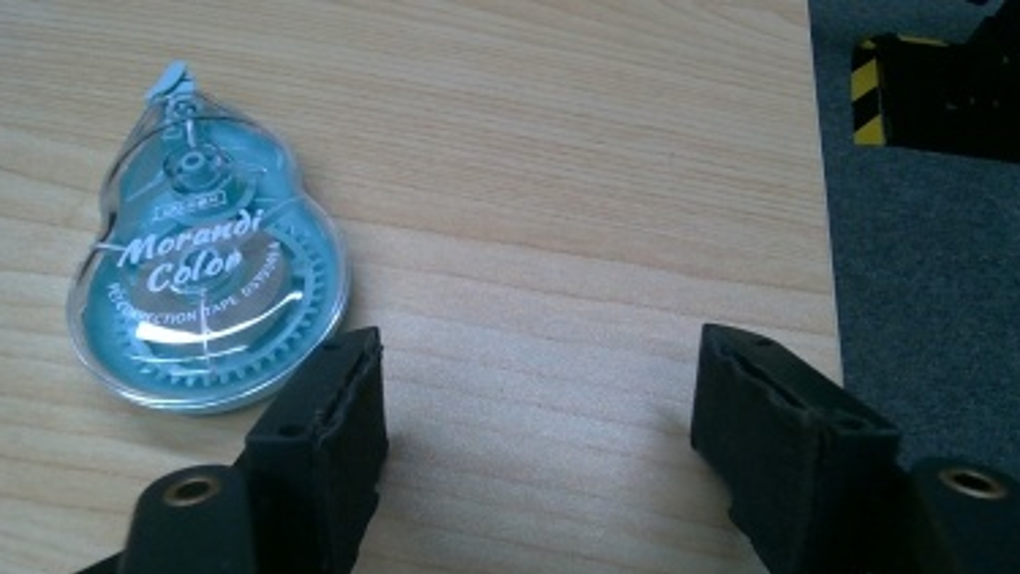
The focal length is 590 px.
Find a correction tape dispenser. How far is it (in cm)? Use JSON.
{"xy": [210, 284], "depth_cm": 10.8}
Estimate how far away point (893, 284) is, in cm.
93.4
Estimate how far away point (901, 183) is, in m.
1.044
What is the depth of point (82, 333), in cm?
11.1
